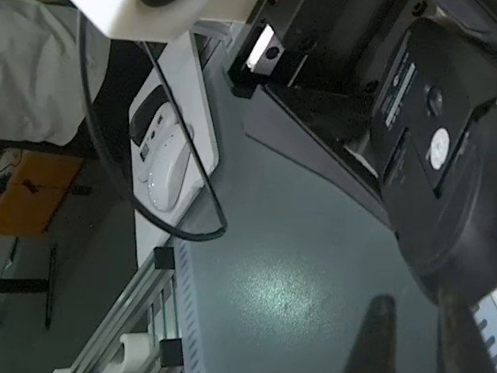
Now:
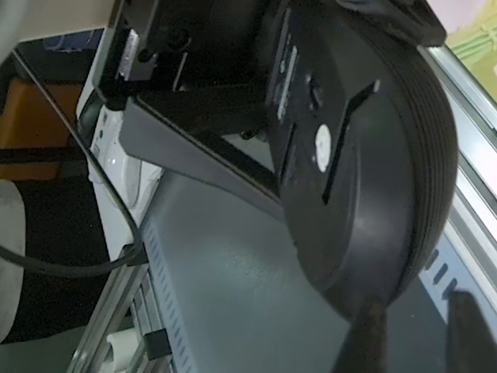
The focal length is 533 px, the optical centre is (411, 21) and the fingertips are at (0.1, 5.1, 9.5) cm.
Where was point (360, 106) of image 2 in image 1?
[483, 116]
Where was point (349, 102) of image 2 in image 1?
[473, 110]
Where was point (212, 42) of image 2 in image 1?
[328, 52]
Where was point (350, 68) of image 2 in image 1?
[475, 81]
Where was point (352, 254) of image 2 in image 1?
[463, 243]
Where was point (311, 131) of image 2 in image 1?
[426, 135]
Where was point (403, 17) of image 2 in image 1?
out of view
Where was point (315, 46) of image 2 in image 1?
[437, 62]
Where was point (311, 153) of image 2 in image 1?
[424, 153]
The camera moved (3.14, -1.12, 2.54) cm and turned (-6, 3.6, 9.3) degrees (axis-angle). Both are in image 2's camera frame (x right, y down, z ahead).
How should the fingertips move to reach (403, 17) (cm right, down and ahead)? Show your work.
Same point in image 1: out of view, so can't triangulate
Depth ~ 14.2 cm
Right of the camera = (x - centre x) * depth / focal length = (403 - 411) * 14.2 / 533 = -0.2 cm
Down from the camera = (y - centre y) * depth / focal length = (17 - 21) * 14.2 / 533 = -0.1 cm
From the fingertips = (right, down, depth) - fingertips = (-0.2, -0.1, 14.2) - (0.1, 5.1, 9.5) = (-0.3, -5.2, 4.7) cm
Would closing now pinch that exact spot? no
